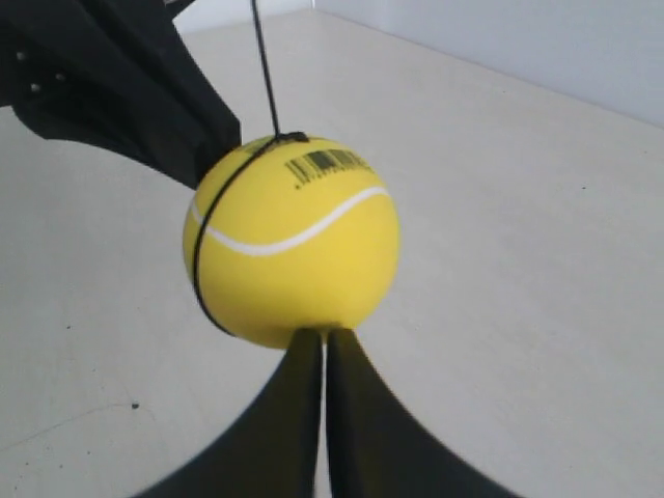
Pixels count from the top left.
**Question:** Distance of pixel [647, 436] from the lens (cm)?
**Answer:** Approx. 23.1cm.

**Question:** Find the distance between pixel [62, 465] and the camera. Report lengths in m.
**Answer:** Approx. 0.236m.

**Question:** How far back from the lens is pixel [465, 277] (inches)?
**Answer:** Approx. 12.8in.

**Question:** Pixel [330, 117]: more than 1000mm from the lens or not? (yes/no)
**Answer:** No.

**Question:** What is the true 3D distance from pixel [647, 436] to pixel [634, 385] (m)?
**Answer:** Approx. 0.029m.

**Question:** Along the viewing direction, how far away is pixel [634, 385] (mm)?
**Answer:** Approx. 254mm.

